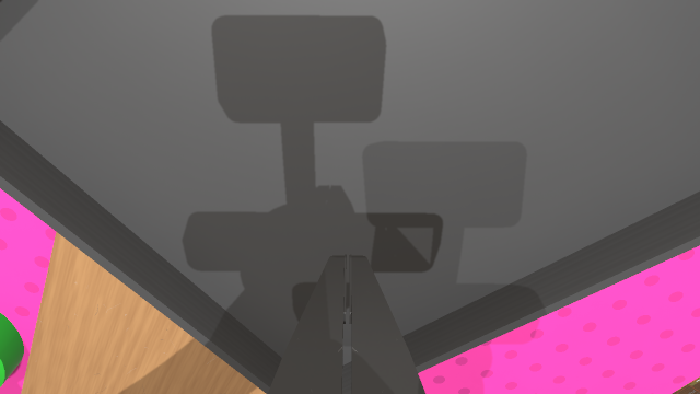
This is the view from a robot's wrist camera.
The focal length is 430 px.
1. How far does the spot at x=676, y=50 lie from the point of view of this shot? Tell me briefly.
19.8 centimeters, roughly.
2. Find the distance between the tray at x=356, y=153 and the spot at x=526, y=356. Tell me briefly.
About 20.4 centimeters.
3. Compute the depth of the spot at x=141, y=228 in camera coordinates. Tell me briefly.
The camera is 24.6 centimeters from the spot at x=141, y=228.
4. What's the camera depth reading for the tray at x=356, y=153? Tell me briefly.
Depth: 22.3 centimeters.
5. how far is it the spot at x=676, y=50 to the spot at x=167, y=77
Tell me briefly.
That's roughly 23.6 centimeters.
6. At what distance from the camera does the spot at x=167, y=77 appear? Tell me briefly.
20.3 centimeters from the camera.
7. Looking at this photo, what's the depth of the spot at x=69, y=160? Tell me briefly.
Approximately 22.4 centimeters.
